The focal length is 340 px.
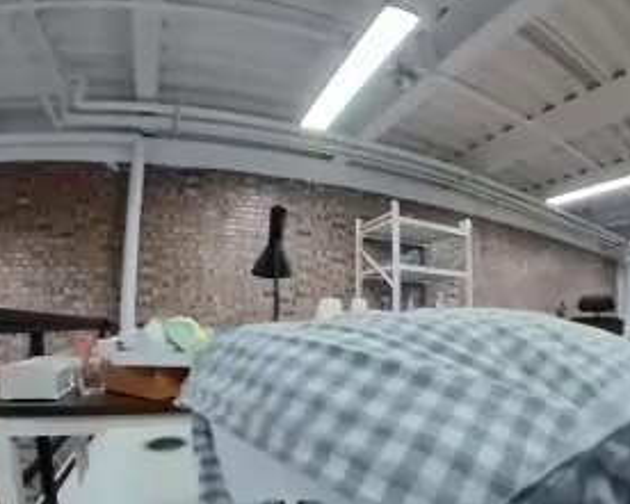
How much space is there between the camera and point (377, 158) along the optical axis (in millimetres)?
3468

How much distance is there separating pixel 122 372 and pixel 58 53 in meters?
2.63

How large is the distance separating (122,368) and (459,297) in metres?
3.40

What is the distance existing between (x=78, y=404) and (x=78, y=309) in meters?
2.33

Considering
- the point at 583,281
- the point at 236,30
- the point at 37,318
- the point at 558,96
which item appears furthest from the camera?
the point at 583,281

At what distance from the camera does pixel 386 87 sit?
2.80 m

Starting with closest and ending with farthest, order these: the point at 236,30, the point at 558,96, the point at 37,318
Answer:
the point at 37,318 < the point at 236,30 < the point at 558,96

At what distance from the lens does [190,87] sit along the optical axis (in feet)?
9.41

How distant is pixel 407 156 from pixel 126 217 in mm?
2643

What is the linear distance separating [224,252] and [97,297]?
3.835 ft

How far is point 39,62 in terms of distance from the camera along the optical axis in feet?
6.86

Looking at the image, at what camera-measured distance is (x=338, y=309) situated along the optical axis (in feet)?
8.35

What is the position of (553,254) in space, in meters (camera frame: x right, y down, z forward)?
(3.675, -0.107, 4.926)

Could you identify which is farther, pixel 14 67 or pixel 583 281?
pixel 583 281

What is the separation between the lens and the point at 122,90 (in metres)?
2.72

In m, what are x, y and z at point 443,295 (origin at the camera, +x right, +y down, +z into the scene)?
(1.266, 0.392, 3.307)

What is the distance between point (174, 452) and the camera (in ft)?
1.18

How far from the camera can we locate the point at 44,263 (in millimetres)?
2411

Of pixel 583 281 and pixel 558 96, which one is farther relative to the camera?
pixel 583 281

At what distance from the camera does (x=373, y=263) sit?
324.8cm

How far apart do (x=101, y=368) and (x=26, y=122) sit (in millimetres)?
3221

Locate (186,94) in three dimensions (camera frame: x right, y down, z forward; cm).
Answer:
(-110.1, -143.6, 293.7)

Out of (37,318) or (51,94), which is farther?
(51,94)
